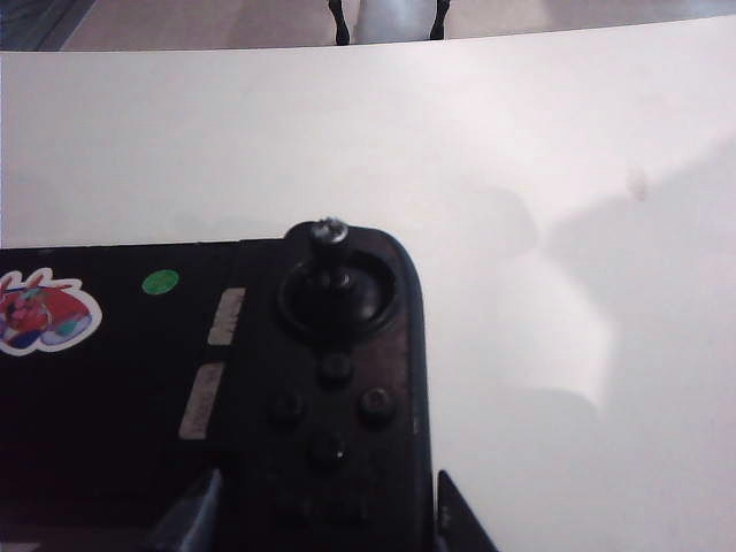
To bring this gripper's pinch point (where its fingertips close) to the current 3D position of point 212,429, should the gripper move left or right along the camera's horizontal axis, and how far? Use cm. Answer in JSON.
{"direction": "left", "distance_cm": 2.6}

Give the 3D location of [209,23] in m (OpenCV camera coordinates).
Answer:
(-0.558, -0.851, 1.782)

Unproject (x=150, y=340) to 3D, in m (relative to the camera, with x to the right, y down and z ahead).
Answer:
(-0.059, 0.017, 0.138)

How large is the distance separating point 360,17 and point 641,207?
1761 mm

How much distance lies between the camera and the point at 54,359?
13.6 centimetres

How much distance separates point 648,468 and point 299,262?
10.9 centimetres

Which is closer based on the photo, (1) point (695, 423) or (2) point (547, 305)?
(1) point (695, 423)

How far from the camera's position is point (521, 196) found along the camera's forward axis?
206mm

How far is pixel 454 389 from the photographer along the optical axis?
15.8 centimetres

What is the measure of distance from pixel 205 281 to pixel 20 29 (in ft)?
6.42

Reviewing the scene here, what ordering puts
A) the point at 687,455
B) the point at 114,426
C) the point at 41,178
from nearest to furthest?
the point at 114,426, the point at 687,455, the point at 41,178

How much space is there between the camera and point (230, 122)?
24.2cm

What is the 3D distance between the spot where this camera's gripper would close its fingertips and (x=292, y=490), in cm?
0.7

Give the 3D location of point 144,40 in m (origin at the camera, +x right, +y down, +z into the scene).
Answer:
(-0.760, -0.771, 1.735)

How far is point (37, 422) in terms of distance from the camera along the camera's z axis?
0.12 meters

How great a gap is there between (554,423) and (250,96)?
0.655ft

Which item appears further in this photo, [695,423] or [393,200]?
[393,200]

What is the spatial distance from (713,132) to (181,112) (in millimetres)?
237

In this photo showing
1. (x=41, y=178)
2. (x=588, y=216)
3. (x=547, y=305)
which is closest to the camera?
(x=547, y=305)

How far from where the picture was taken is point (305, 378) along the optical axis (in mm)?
114

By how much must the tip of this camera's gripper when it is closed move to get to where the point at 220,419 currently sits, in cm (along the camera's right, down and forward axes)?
(-2.4, -0.6, 1.7)

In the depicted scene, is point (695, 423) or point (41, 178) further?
point (41, 178)

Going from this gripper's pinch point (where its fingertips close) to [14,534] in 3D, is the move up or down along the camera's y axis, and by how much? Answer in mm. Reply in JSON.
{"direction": "down", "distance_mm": 24}

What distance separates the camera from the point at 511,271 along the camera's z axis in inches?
7.24

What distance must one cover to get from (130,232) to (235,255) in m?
0.07

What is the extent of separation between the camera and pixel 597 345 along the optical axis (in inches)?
6.49

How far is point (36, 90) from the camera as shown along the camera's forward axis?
0.26m
